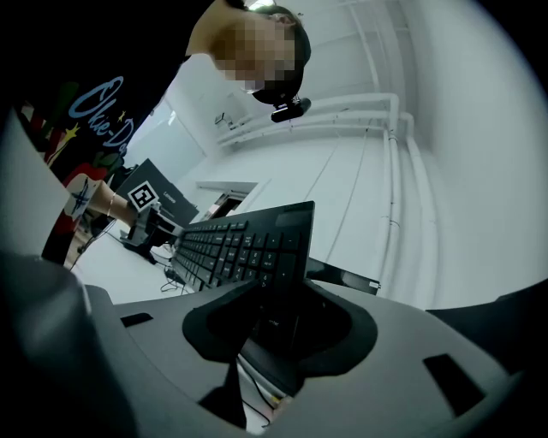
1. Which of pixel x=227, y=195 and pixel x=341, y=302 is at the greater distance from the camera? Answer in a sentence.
Between pixel x=227, y=195 and pixel x=341, y=302, the greater distance from the camera belongs to pixel x=227, y=195.
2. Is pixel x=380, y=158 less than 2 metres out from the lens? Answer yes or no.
yes
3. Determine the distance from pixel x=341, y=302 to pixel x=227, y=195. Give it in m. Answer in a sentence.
Between pixel x=341, y=302 and pixel x=227, y=195, the distance is 2.020 metres.
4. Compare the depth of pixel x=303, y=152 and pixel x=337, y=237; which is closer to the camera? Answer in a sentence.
Looking at pixel x=303, y=152 and pixel x=337, y=237, what sits nearer the lens is pixel x=337, y=237.
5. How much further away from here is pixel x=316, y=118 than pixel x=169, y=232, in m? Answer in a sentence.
Pixel x=316, y=118 is more remote from the camera than pixel x=169, y=232 by 1.058 metres.
